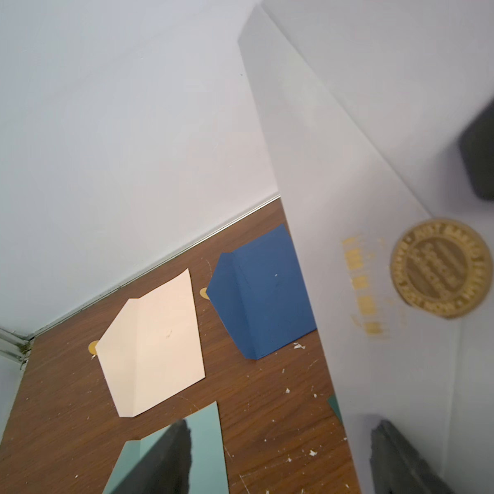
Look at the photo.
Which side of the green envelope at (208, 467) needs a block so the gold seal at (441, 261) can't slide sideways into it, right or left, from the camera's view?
Right

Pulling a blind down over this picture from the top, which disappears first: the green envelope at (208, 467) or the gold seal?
The gold seal

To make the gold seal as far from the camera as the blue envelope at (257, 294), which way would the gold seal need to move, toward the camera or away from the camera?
Away from the camera

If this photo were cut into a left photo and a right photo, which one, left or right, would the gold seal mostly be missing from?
Left

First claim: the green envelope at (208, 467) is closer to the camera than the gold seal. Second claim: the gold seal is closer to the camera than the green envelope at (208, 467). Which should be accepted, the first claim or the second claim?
The second claim

